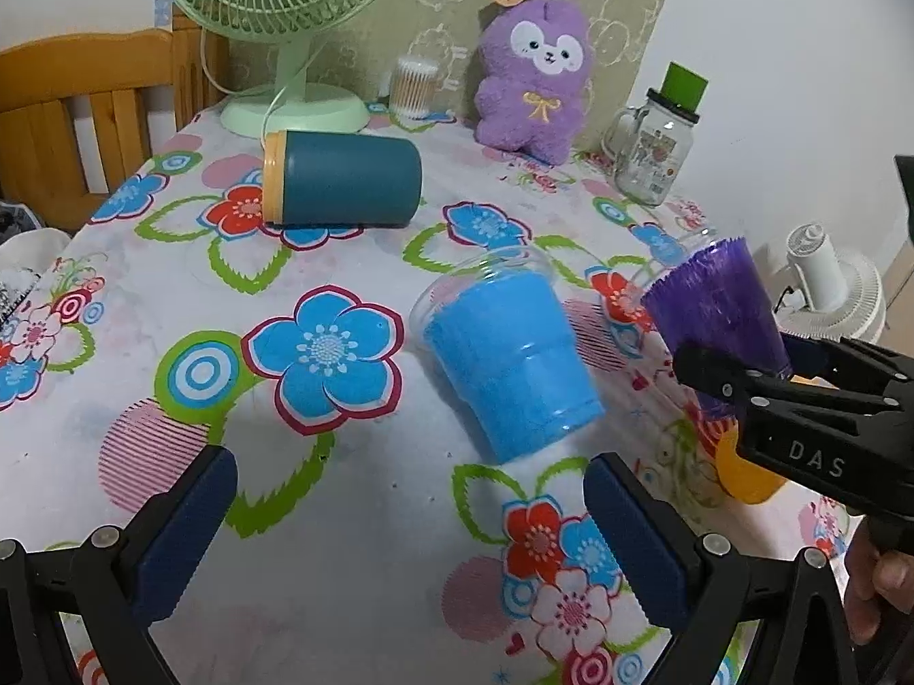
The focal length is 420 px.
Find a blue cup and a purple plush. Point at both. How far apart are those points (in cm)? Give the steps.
Blue cup: at (512, 358), depth ≈ 16.6 cm
Purple plush: at (533, 72), depth ≈ 39.1 cm
Difference across the image ≈ 31.6 cm
Depth difference = 39.1 − 16.6 = 22.5 cm
Total distance = √(difference across the image² + depth difference²) = √(31.6² + 22.5²) = 38.8 cm
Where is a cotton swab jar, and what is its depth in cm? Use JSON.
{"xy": [414, 86], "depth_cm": 45.3}
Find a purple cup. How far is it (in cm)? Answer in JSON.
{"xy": [713, 310], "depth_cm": 14.7}
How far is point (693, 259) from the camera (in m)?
0.149
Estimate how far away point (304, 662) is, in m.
0.115
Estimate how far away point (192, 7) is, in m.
0.250
